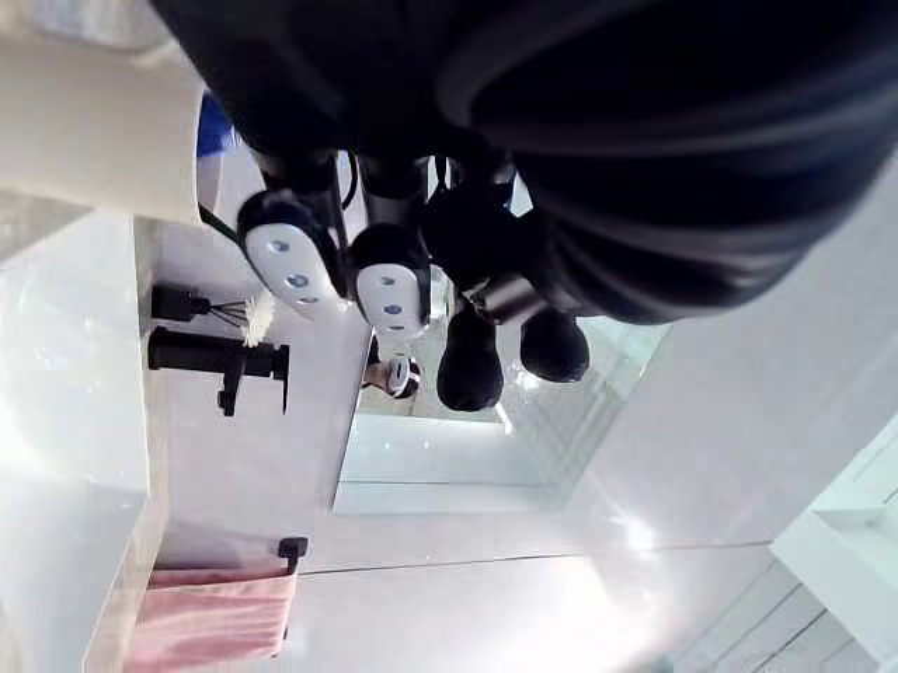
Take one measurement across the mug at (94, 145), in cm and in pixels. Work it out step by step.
True size ≈ 7.8 cm
Endpoints: (84, 205), (112, 49)
Size in pixels = √((112 − 84)² + (205 − 49)²) = 158 px
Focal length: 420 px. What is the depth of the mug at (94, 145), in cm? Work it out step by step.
Distance = focal length × true size ÷ size in pixels = 420 × 7.8 ÷ 158 = 20.7 cm
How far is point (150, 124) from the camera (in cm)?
19.9
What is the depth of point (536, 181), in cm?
6.4
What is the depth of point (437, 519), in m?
1.026
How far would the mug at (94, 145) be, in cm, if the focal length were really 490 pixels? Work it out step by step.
Distance = focal length × true size ÷ size in pixels = 490 × 7.8 ÷ 158 = 24.2 cm
